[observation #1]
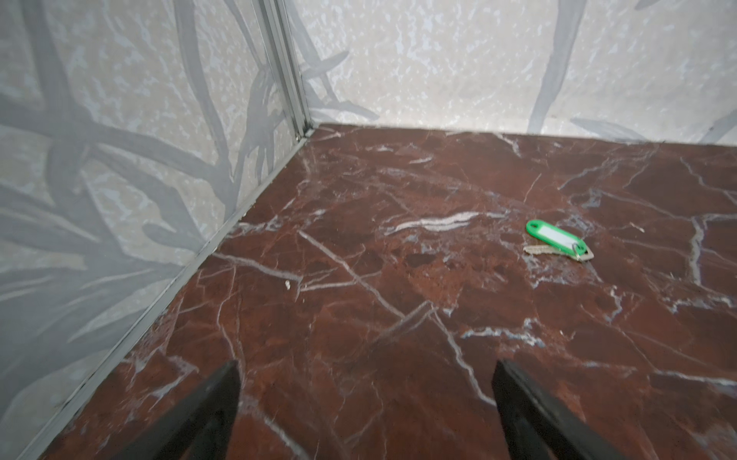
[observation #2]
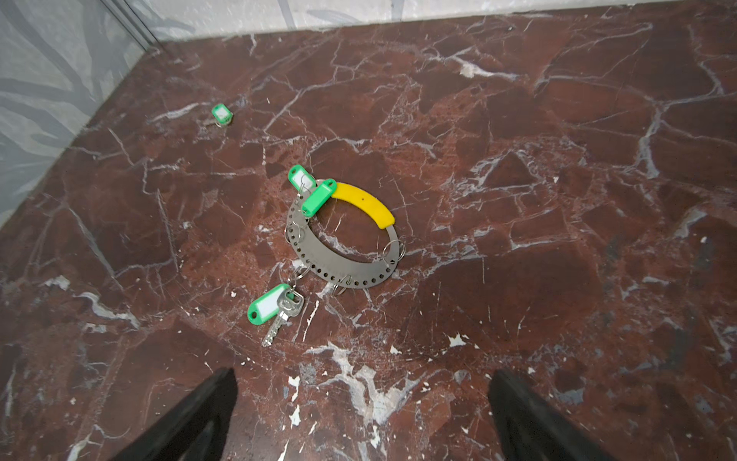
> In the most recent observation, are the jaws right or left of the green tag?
right
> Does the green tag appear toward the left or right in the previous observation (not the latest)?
right
